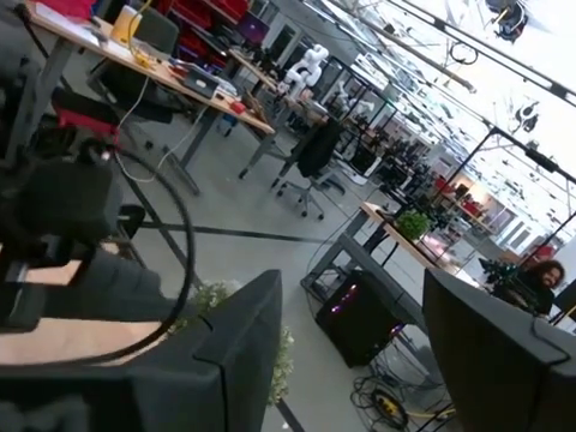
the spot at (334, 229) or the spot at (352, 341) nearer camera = the spot at (352, 341)
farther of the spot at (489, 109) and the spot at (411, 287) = the spot at (489, 109)
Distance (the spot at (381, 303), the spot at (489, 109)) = 8 ft
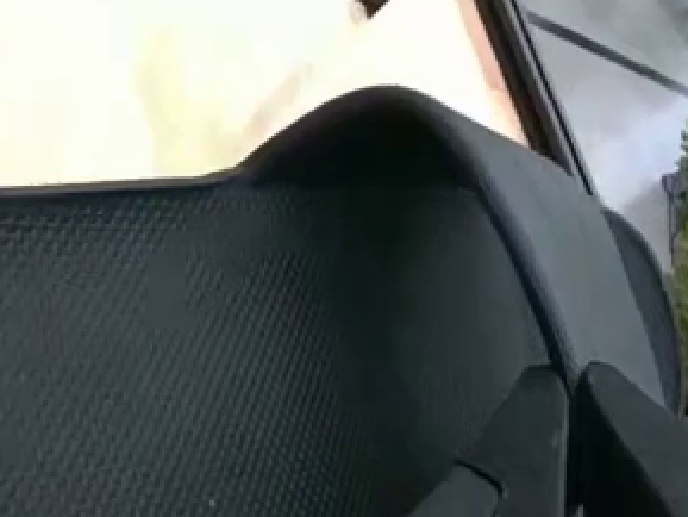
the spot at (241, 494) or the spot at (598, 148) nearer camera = the spot at (241, 494)
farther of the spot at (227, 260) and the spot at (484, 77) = the spot at (484, 77)
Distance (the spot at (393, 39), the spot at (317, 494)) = 1 ft
